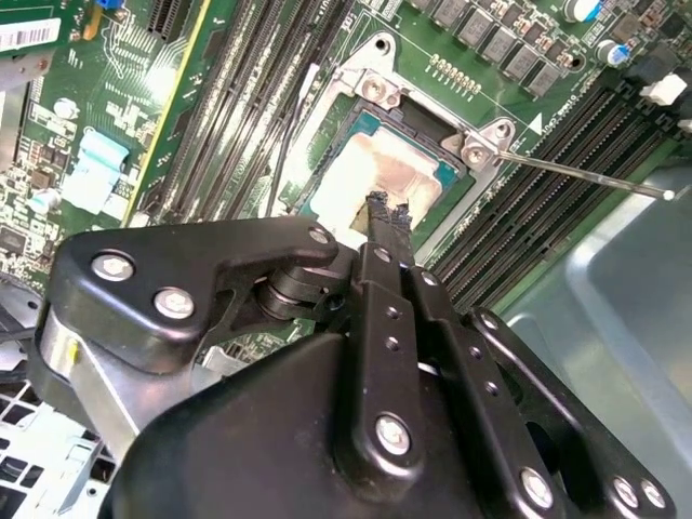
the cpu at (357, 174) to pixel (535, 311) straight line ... 105 millimeters
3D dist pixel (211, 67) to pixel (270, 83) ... 21 millimeters
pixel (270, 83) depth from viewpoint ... 157 millimeters
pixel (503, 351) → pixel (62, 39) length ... 157 millimeters
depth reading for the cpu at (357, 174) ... 168 millimeters
